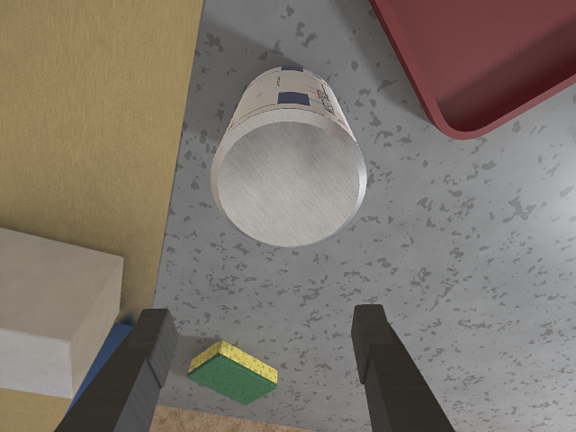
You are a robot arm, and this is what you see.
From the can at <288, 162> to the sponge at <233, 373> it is 12.9in.
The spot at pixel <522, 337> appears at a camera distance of 15.3in.
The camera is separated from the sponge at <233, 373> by 15.3in.
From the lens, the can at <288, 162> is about 5.7in away.
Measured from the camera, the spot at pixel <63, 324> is 34.9in away.
